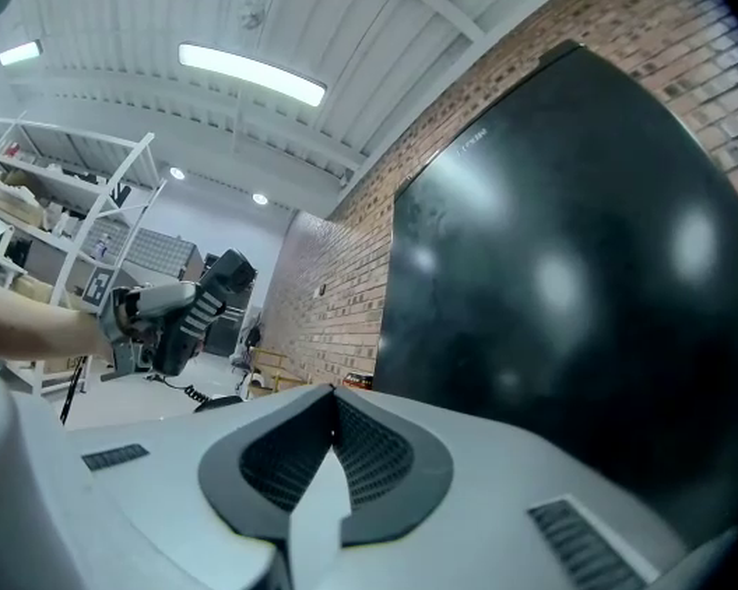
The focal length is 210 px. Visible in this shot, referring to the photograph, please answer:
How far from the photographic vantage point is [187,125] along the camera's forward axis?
1.372m

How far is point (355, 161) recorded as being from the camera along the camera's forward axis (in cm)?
192.9

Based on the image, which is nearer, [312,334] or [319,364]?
[319,364]

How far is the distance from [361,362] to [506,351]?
917 millimetres

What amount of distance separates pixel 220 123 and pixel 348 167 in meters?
1.530

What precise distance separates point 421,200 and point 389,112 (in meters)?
1.896

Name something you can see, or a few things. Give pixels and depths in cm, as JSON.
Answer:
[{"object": "lifted handset", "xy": [213, 292], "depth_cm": 21.5}]

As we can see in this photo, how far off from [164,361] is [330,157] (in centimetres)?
225.0

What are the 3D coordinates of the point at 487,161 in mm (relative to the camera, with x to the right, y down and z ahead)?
(143, -152, 210)

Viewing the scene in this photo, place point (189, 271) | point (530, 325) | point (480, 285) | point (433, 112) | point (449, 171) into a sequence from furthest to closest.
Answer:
1. point (189, 271)
2. point (433, 112)
3. point (449, 171)
4. point (480, 285)
5. point (530, 325)

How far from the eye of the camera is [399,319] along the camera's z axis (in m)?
0.295

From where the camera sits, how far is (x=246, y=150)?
5.730 ft

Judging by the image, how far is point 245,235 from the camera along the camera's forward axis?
4.780 metres

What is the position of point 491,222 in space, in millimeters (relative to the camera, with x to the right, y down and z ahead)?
(125, -70, 196)

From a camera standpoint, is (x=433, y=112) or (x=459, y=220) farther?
(x=433, y=112)

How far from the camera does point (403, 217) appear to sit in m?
0.364

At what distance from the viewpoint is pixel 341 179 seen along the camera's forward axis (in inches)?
86.56

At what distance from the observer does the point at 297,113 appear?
1532 millimetres
